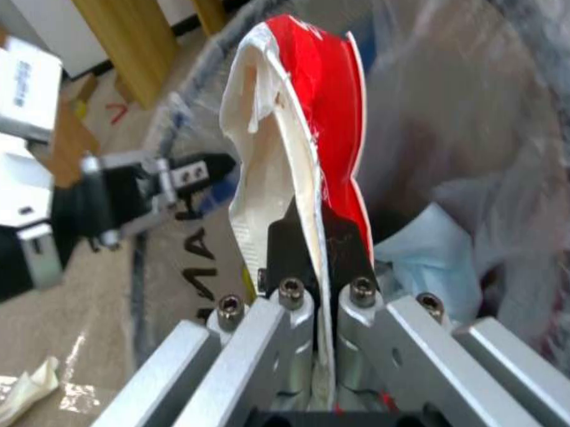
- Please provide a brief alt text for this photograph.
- A robotic gripper holds a crumpled, opened package above a lined waste bin.
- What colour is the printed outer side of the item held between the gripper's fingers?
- Red
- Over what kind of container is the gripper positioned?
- A bin lined with clear plastic
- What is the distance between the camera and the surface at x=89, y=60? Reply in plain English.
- It's roughly 191.4 centimeters from the lens.
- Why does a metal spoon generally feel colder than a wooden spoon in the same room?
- Metal conducts heat away from the hand more quickly than wood does.
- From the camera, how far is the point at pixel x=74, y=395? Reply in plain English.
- It's roughly 73.2 centimeters from the lens.
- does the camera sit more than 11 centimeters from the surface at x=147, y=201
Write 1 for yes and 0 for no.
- 1
